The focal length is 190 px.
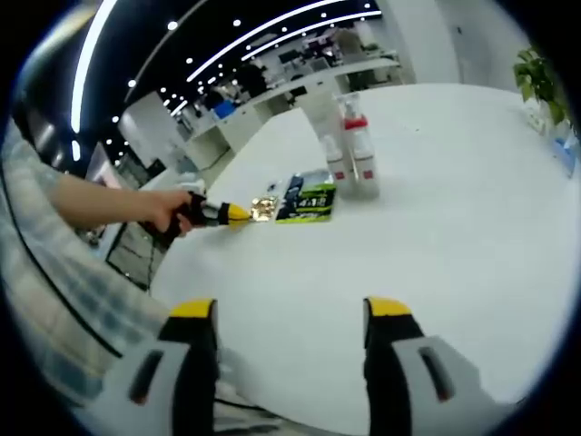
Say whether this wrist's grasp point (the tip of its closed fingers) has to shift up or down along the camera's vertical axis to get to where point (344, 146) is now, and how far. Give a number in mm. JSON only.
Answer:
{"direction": "up", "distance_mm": 164}

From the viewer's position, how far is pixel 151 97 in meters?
2.962

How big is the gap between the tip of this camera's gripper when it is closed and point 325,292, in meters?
0.134

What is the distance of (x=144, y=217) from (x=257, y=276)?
239mm

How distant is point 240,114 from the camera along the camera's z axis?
242.2 centimetres

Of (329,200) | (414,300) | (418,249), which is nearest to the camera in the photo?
(414,300)

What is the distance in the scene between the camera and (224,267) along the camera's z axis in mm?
357

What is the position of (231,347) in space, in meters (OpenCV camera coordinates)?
(-0.089, 0.195, 0.226)

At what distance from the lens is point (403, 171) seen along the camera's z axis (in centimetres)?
32.1

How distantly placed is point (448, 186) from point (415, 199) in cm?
7.7

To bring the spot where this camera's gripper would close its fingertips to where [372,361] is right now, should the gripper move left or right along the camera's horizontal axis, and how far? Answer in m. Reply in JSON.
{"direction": "right", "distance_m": 0.026}

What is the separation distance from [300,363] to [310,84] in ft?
7.900

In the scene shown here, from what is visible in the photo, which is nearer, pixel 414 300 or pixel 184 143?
pixel 414 300

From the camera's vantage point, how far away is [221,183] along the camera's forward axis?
64.6cm

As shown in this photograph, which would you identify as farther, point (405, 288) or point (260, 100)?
point (260, 100)

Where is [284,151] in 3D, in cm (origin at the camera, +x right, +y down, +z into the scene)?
(-2.0, -21.5, 60.3)

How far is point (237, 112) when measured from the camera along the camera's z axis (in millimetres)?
2401

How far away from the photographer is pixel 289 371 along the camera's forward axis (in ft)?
0.577

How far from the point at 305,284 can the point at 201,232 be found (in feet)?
1.139

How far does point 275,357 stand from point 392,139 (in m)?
0.508

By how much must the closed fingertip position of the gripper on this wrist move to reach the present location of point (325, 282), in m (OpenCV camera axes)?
(0.038, 0.039, 0.130)

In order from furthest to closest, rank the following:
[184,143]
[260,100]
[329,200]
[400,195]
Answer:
[184,143] → [260,100] → [329,200] → [400,195]

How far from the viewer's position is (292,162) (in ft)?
1.724

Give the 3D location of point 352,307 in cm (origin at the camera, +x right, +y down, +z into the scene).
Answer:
(7.9, 11.5, 21.4)

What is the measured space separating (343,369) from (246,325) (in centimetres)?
15.5

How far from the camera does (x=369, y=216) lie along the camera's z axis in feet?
0.970

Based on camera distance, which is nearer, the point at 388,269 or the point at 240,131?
the point at 388,269
